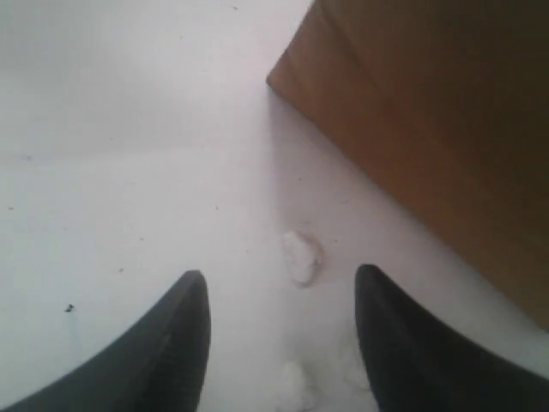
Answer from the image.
- For point (71,186) and point (368,299), how much farther from the camera is the first? I need it in centimetres.
= 8.1
- Give the 3D distance separating point (376,299) and point (368,299). I need it in centimetres.
= 0.6
- How far is point (280,384) from me, looking through this camera? I need it in centimetres.
= 19.0
- Work out how far point (84,192) is from point (27,192). I need it in centimetres.
= 2.2
- Checking: how far is point (27,192) from my camera right now? I need it in centimetres.
= 17.9
- Estimate depth: point (358,46). I need it in centimetres.
= 14.5
- How far does point (84,192) lie from the point of view of this shot? I need it in centimetres.
= 18.5
- Please give distance of point (280,384) from point (358,46). I need it in centimetres.
= 14.5
